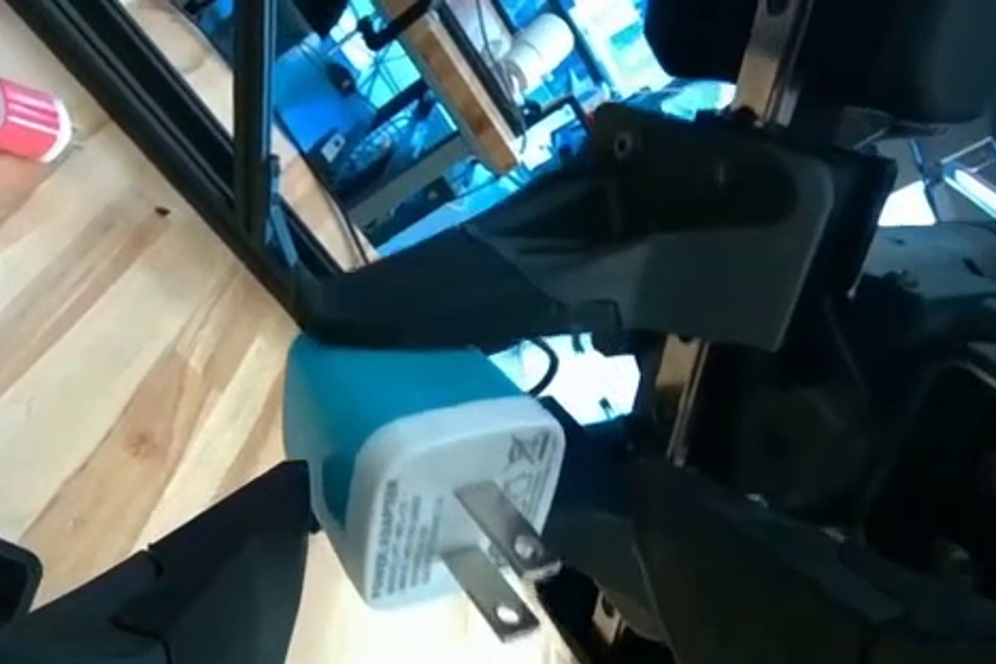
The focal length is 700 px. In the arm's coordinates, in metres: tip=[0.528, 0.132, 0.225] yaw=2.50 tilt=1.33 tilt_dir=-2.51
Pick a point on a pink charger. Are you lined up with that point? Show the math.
Pink charger: pixel (24, 126)
Spot straight below the gripper: (487, 495)
Gap right in the picture ≈ -0.095 m
Gap up in the picture ≈ 0.277 m
Picture right, in the arm's axes = (cos(yaw), sin(yaw)) = (cos(2.50), sin(2.50)) = (-0.801, 0.598)
Picture up, in the arm's axes = (-sin(yaw), cos(yaw)) = (-0.598, -0.801)
Move = gap right · picture right + gap up · picture up = -0.095 · (-0.801, 0.598) + 0.277 · (-0.598, -0.801) = (-0.090, -0.279) m
Target = tip + move = (0.528, 0.132) + (-0.090, -0.279) = (0.438, -0.147) m
Distance to move = √((-0.090)² + (-0.279)²) = 0.293 m
Lined up (within 0.02 m)? 0.293 ≥ 0.02, so no
